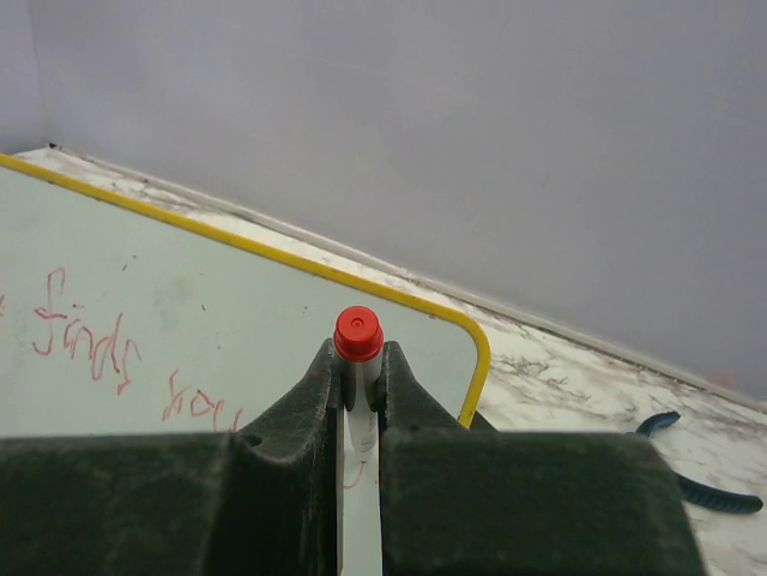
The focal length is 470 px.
**Question:** Suppose a robot must pull the whiteboard located at <152, 321>, not push it, so it lines up with the image centre. Which side of the whiteboard located at <152, 321> should the gripper hold, right or left?
**Answer:** right

**Question:** Does the whiteboard located at <152, 321> come after or before the image centre in a left-to-right scan?
**Answer:** before

